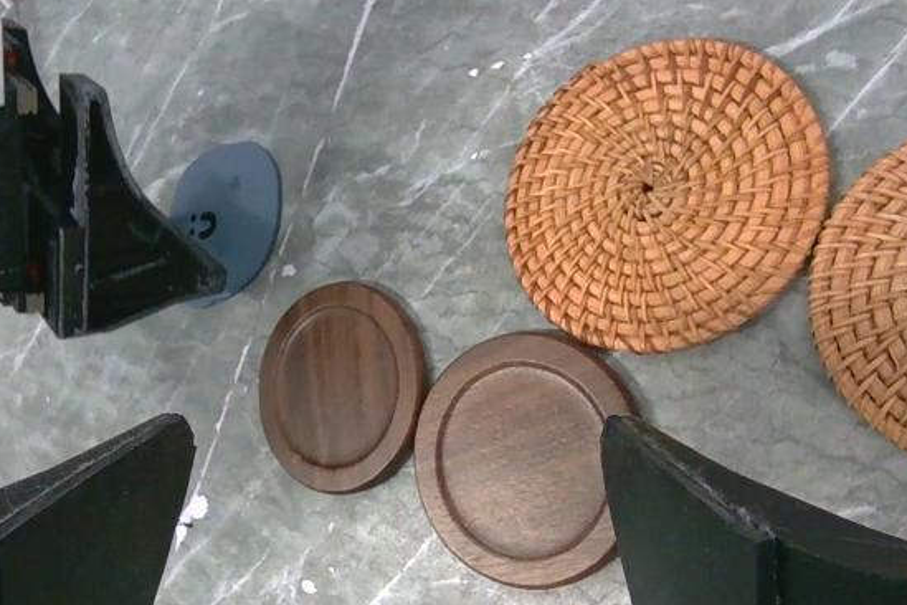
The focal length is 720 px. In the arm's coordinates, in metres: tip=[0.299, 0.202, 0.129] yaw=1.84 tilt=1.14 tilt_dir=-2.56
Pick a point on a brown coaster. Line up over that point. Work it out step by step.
Brown coaster: at (524, 400)
Where the gripper would land: (598, 444)
Offset right in the image ≈ -0.025 m
Offset up in the image ≈ 0.015 m
Image right, in the arm's axes = (cos(yaw), sin(yaw)) = (cos(1.84), sin(1.84)) = (-0.266, 0.964)
Image up, in the arm's axes = (-sin(yaw), cos(yaw)) = (-0.964, -0.266)
Move = offset right × image right + offset up × image up = -0.025 × (-0.266, 0.964) + 0.015 × (-0.964, -0.266) = (-0.008, -0.028) m
New position = tip + move = (0.299, 0.202) + (-0.008, -0.028) = (0.291, 0.174) m
Distance to move = √((-0.008)² + (-0.028)²) = 0.029 m
Lined up to begin with (within 0.02 m)? 0.029 ≥ 0.02, so no
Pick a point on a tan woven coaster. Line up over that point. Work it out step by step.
Tan woven coaster: at (669, 171)
Where the gripper would land: (598, 444)
Offset right in the image ≈ 0.031 m
Offset up in the image ≈ 0.089 m
Image right, in the arm's axes = (cos(yaw), sin(yaw)) = (cos(1.84), sin(1.84)) = (-0.266, 0.964)
Image up, in the arm's axes = (-sin(yaw), cos(yaw)) = (-0.964, -0.266)
Move = offset right × image right + offset up × image up = 0.031 × (-0.266, 0.964) + 0.089 × (-0.964, -0.266) = (-0.094, 0.006) m
New position = tip + move = (0.299, 0.202) + (-0.094, 0.006) = (0.205, 0.208) m
Distance to move = √((-0.094)² + 0.006²) = 0.094 m
Lined up to begin with (within 0.02 m)? 0.094 ≥ 0.02, so no
